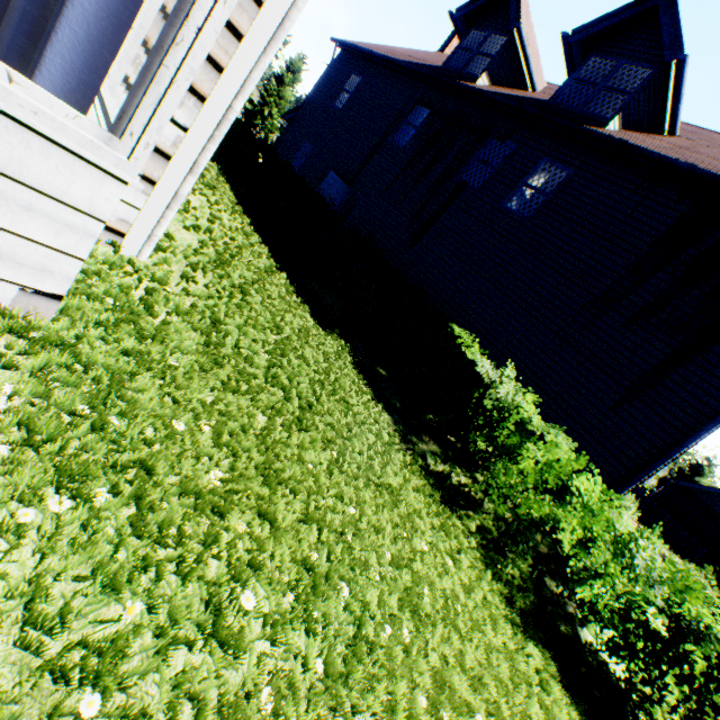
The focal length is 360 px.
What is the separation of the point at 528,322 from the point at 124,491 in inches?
367

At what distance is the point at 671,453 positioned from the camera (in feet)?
22.5

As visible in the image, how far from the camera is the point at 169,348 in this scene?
7.77ft

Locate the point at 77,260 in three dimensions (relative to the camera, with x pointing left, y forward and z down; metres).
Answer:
(1.41, 1.80, -0.50)

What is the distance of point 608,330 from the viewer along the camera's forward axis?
26.4 feet

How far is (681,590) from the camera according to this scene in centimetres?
368

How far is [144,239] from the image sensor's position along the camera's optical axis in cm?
293

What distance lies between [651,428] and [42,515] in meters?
9.20

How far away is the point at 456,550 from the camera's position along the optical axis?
3.75 metres

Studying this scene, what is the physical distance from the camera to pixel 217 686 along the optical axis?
4.83ft

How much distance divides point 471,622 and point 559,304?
7799 millimetres

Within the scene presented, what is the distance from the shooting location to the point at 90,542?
1.37 meters

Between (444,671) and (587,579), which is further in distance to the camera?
(587,579)

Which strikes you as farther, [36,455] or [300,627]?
[300,627]

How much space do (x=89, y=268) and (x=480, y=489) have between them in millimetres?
4993

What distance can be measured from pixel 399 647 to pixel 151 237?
11.6ft

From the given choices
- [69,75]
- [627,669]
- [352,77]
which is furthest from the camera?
[352,77]

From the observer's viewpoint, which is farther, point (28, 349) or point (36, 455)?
point (28, 349)

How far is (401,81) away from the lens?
1407 centimetres

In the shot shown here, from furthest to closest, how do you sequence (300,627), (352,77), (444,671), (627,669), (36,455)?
1. (352,77)
2. (627,669)
3. (444,671)
4. (300,627)
5. (36,455)

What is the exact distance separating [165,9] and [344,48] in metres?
19.0

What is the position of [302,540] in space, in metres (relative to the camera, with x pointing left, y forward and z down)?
(0.37, 2.28, 1.14)

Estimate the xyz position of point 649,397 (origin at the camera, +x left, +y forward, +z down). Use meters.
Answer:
(-5.91, 7.35, 0.77)
